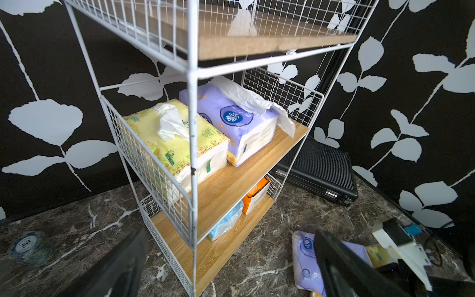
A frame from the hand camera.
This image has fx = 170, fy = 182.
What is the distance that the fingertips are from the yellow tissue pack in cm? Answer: roughly 11.8 cm
